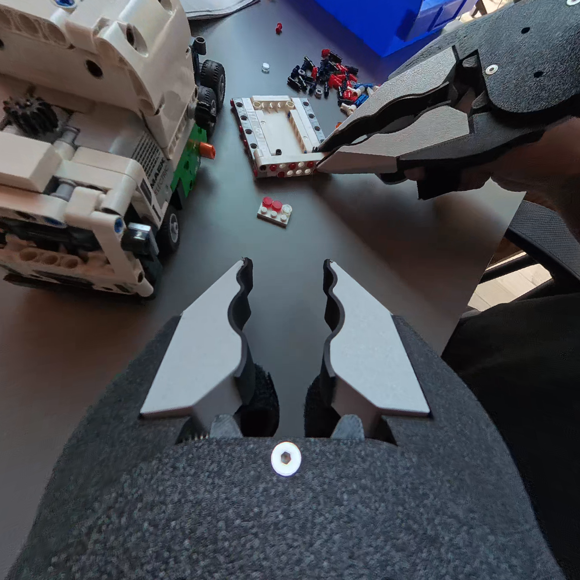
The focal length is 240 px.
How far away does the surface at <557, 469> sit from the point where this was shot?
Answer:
14.6 cm
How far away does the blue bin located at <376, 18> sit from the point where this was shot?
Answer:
28.5 cm
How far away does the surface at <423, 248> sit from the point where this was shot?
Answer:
21.6 cm
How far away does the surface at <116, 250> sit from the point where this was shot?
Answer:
9.7 cm
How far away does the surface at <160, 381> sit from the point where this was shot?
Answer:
6.9 cm
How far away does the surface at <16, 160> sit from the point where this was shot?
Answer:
7.9 cm
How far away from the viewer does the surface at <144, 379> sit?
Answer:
7.0 cm
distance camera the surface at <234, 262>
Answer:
17.2 cm
